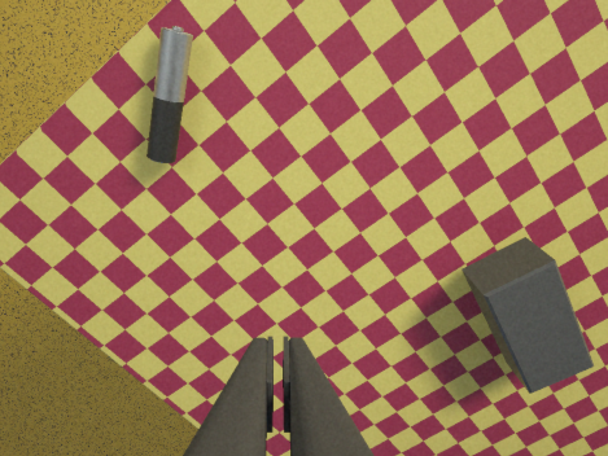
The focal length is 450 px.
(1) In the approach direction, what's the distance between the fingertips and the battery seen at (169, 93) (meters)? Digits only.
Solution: 0.07
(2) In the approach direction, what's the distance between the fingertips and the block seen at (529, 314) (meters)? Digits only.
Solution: 0.07
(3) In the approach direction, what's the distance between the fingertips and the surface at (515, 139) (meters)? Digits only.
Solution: 0.09
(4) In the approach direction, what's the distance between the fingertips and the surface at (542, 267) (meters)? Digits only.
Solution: 0.07
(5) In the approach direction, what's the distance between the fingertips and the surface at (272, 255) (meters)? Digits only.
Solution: 0.09
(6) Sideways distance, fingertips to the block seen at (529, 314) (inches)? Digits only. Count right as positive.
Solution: +4
